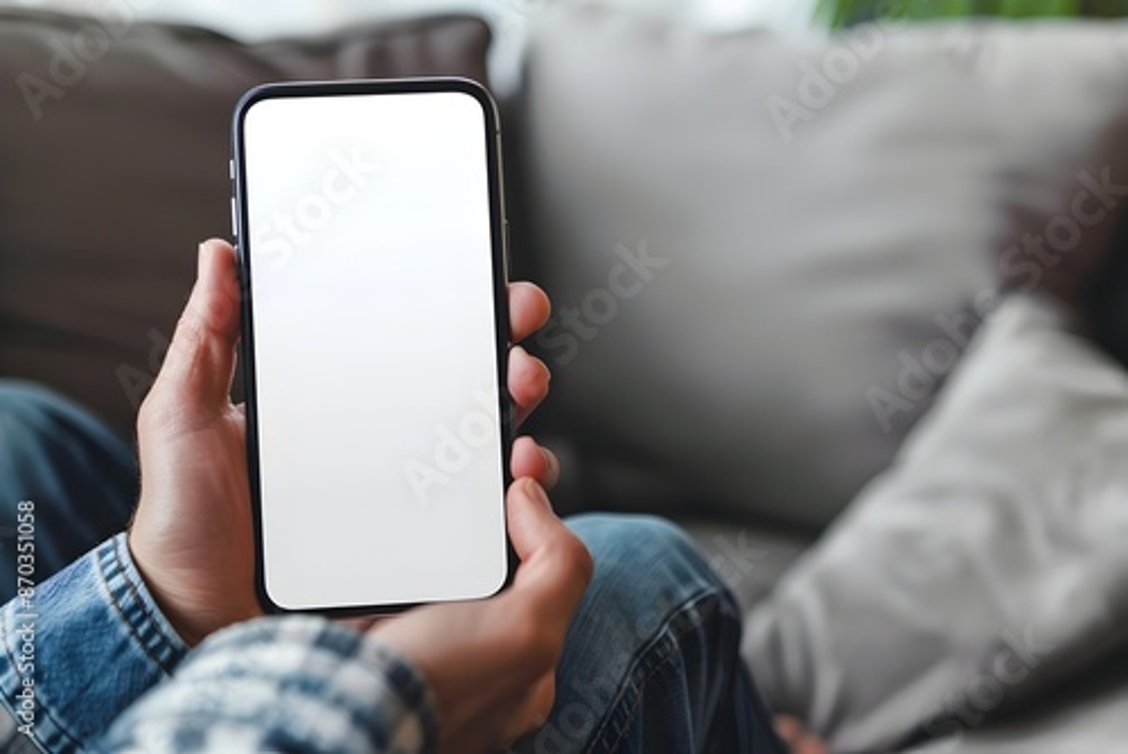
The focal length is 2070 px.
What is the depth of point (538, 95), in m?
0.856
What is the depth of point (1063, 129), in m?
0.836
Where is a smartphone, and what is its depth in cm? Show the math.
Position in the image: (373, 342)
Endpoints: (364, 84), (382, 608)
Apparent size = sqrt((382 - 364)^2 + (608 - 84)^2) = 524 px
Actual size: about 14.7 cm
Distance from the camera = focal length * actual size / apparent size = 2070 * 14.7 / 524 = 58.1 cm
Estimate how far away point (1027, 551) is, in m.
0.745
